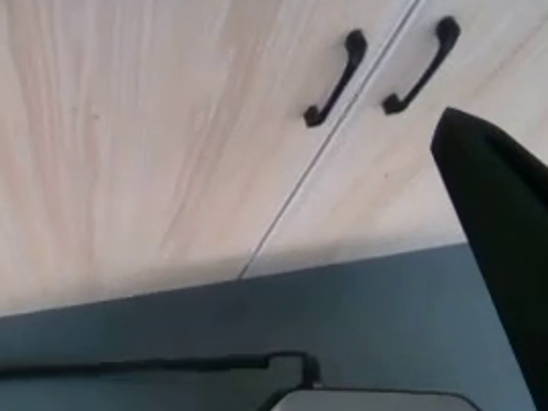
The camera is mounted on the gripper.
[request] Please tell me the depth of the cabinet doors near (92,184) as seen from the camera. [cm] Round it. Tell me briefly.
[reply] From the viewpoint of this photo, the cabinet doors near (92,184) is 62 cm away.
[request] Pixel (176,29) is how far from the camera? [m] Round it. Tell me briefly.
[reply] Measured from the camera, pixel (176,29) is 0.44 m away.
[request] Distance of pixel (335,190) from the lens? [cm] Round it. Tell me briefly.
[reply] Along the camera's viewing axis, pixel (335,190) is 81 cm out.
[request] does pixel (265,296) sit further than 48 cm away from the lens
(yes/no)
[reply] Yes.
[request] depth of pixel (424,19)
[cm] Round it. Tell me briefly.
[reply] The camera is separated from pixel (424,19) by 52 cm.
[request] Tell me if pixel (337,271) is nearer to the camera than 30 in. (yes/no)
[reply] No.
